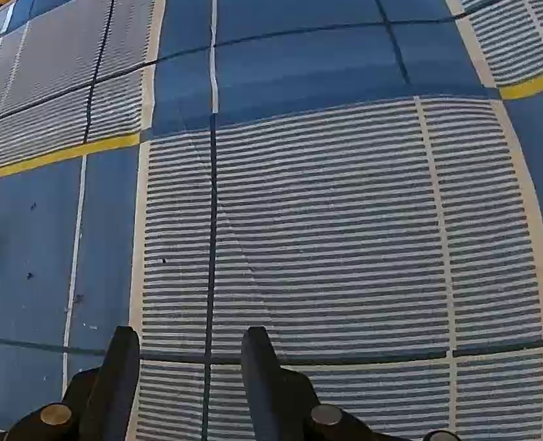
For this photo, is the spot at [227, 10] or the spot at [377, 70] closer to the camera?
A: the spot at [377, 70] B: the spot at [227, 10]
A
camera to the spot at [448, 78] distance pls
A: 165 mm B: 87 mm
A
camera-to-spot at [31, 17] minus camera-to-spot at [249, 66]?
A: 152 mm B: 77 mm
B
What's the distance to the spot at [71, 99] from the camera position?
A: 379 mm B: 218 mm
B
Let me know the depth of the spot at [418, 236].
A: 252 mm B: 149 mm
B
